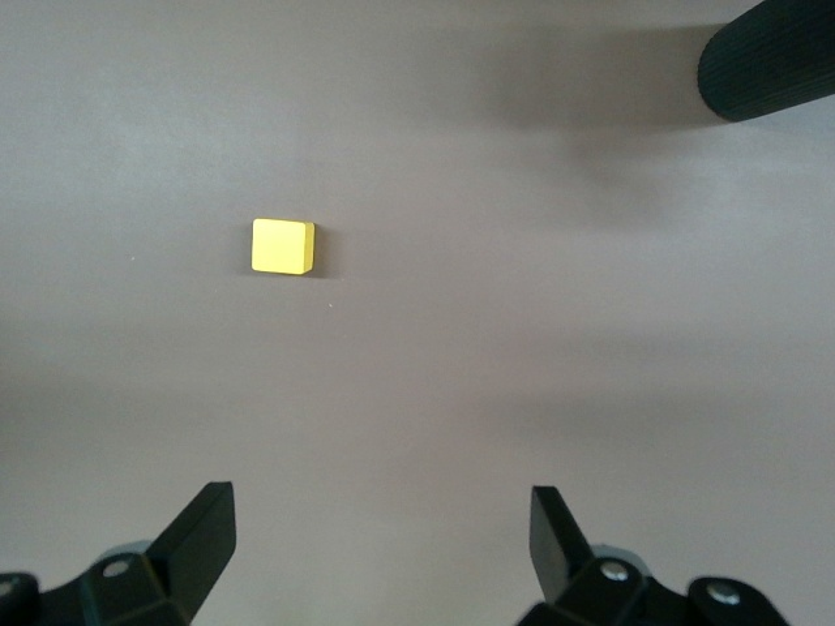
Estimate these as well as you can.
- can u tell if the yellow block is left or right of gripper
Options: left | right
- left
- Tell me how far into the scene the yellow block sits, measured from the camera.
Options: 105.1 cm | 47.8 cm
- 47.8 cm
